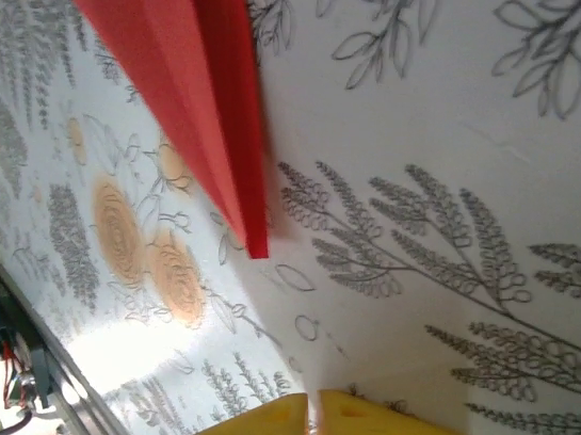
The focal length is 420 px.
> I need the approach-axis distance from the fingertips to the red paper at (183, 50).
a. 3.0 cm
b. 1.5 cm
a.
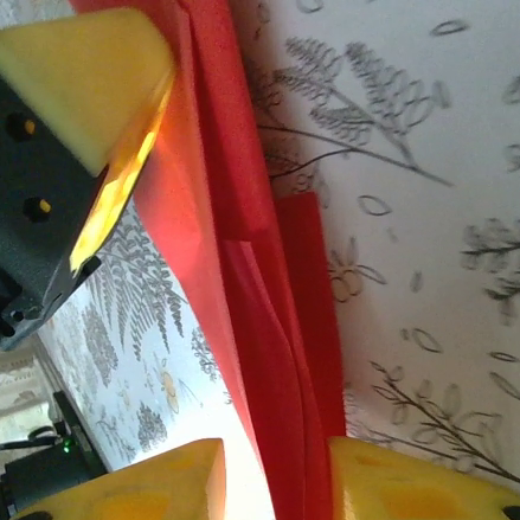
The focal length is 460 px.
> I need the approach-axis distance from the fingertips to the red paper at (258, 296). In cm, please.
1.6 cm
